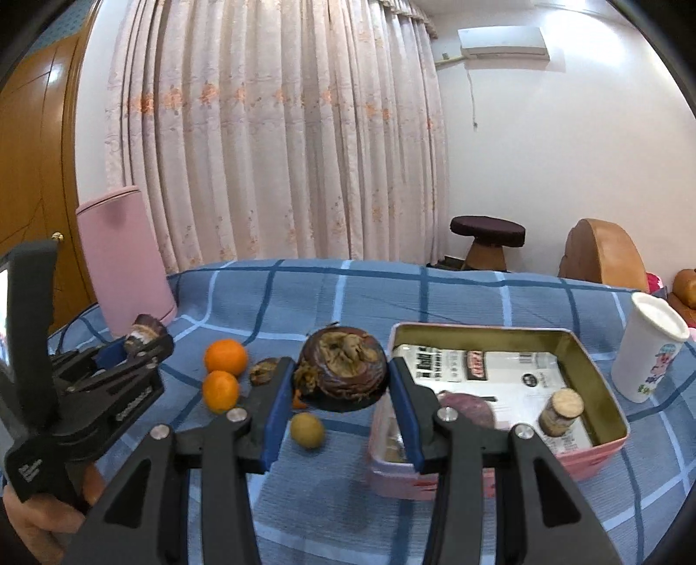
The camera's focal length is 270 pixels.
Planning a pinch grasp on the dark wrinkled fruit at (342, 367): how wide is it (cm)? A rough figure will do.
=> 4 cm
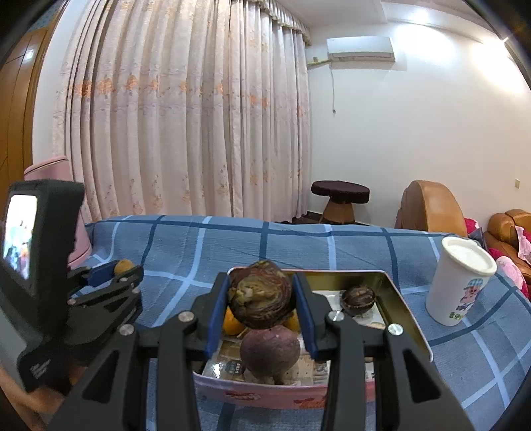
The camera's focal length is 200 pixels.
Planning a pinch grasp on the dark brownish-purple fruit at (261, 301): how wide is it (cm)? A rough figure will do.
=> 4 cm
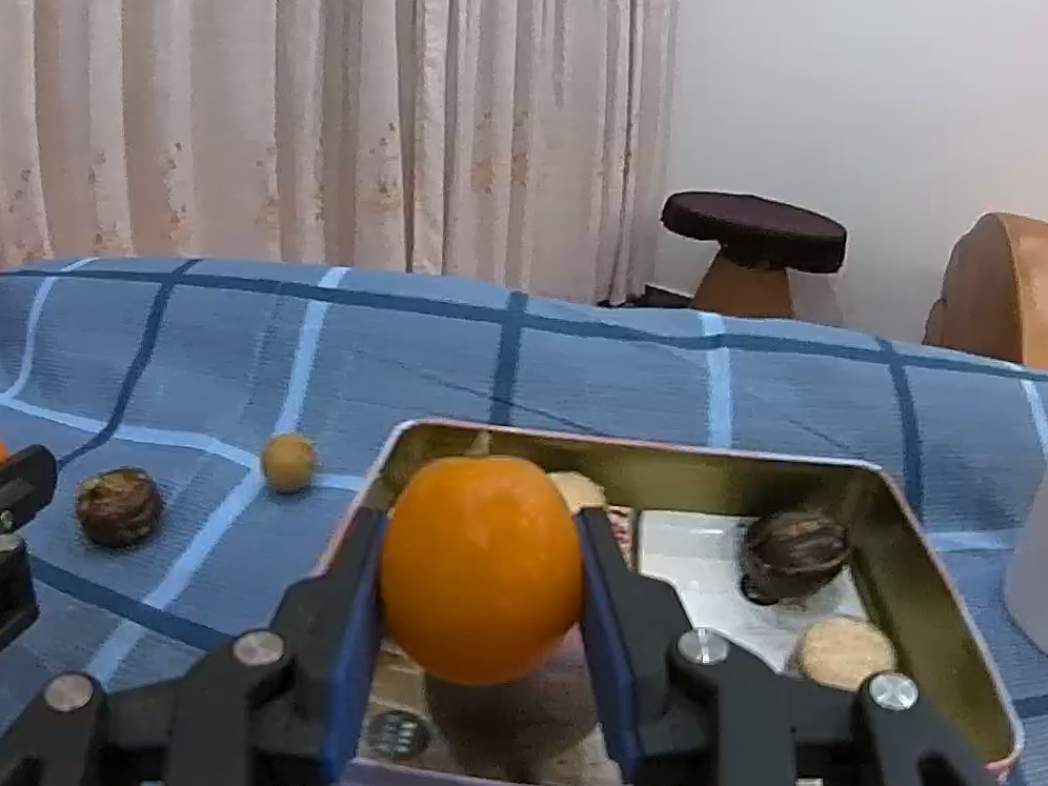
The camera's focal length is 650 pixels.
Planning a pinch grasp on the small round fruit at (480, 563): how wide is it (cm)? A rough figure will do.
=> 3 cm
